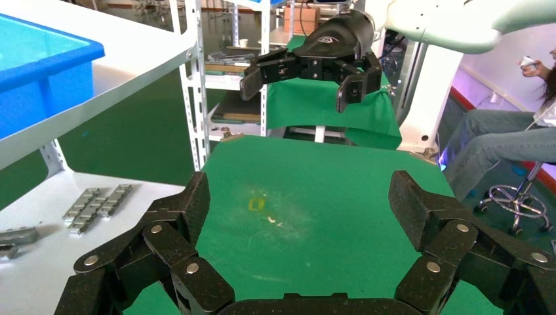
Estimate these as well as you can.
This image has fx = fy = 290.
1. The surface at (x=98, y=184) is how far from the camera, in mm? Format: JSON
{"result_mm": 758}
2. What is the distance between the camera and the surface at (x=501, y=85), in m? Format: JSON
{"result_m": 2.895}
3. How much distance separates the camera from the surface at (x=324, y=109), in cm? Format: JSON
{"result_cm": 144.5}
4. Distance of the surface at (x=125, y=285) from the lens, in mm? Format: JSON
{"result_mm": 98}
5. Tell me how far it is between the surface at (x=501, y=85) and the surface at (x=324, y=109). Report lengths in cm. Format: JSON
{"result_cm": 256.7}
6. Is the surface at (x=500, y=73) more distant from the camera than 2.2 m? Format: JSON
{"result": true}
